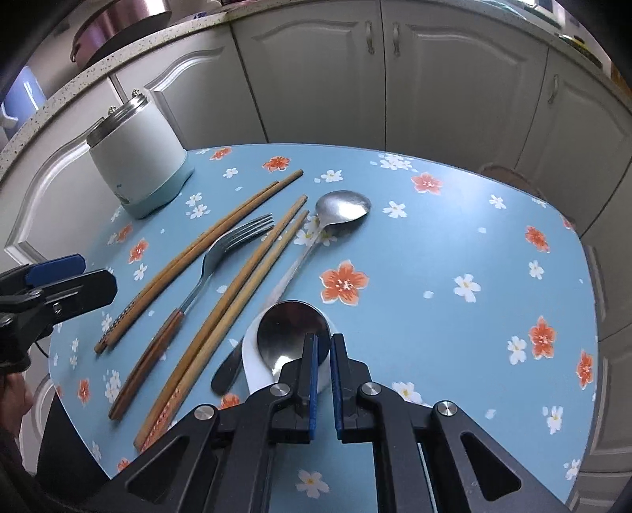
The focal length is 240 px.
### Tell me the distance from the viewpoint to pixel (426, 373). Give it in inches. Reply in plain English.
Roughly 4.7 in.

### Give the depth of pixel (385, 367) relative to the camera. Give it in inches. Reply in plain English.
About 5.0 in from the camera.

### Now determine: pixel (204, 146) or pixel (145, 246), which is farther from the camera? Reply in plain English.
Pixel (204, 146) is the farther one.

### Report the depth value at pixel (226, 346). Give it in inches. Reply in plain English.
Pixel (226, 346) sits about 5.7 in away.

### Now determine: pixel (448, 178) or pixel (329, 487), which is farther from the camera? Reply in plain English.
Pixel (448, 178), I'd say.

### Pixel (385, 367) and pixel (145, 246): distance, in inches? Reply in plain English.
Just about 9.7 in.

